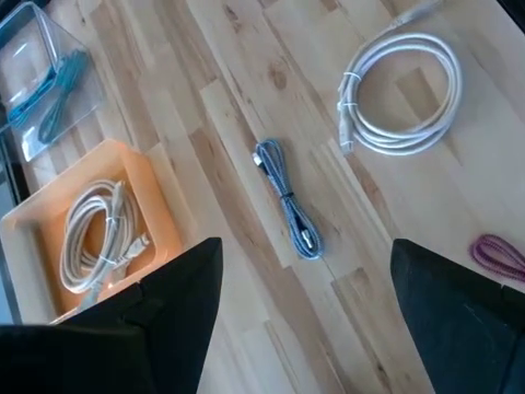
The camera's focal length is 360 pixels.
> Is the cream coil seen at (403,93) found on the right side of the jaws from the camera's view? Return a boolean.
True
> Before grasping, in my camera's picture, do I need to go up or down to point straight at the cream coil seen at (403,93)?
Direction: up.
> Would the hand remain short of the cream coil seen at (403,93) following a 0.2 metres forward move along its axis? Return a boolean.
True
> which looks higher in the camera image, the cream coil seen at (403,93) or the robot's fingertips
In the camera image, the cream coil seen at (403,93) appears higher than the robot's fingertips.
